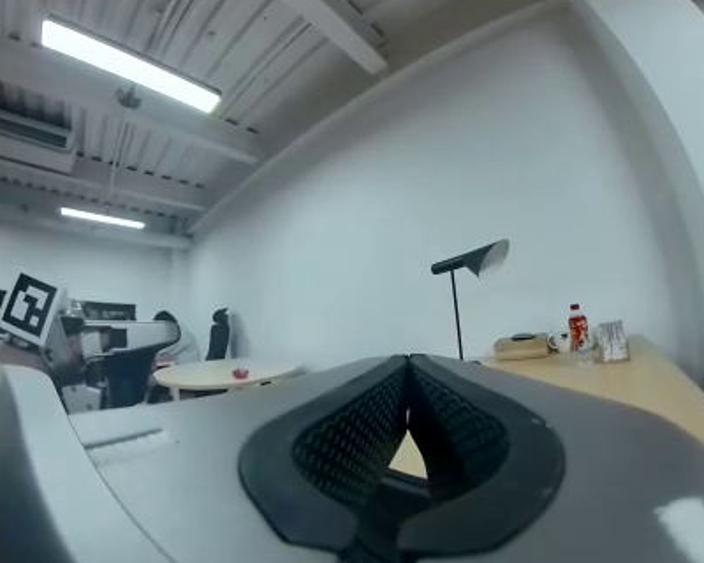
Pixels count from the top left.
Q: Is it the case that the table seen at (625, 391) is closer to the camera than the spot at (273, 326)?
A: yes
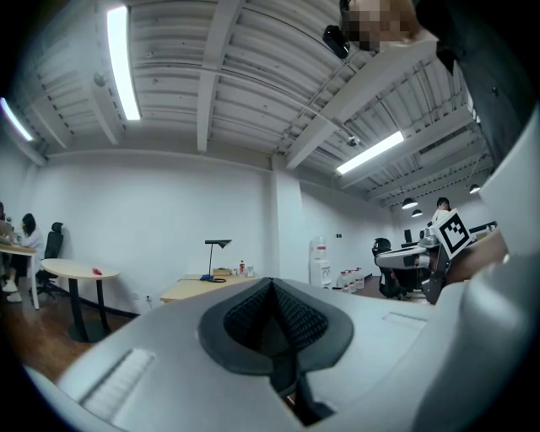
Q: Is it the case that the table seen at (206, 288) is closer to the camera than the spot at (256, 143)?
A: yes
